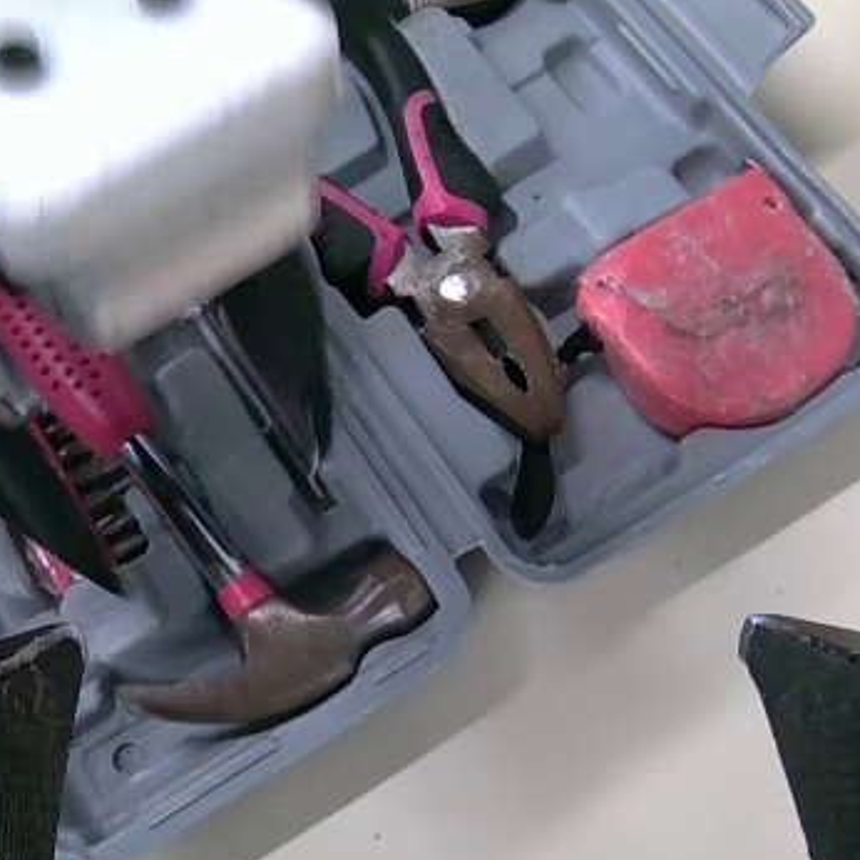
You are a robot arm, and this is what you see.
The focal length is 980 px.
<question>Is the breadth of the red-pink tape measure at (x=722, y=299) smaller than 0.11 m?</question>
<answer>Yes</answer>
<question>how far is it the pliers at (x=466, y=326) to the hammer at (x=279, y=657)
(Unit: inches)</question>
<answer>3.7 in</answer>
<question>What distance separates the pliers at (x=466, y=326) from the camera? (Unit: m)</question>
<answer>0.243 m</answer>
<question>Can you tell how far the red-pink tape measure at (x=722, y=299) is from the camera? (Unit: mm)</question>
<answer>233 mm</answer>
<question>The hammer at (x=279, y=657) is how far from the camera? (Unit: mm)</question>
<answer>227 mm</answer>
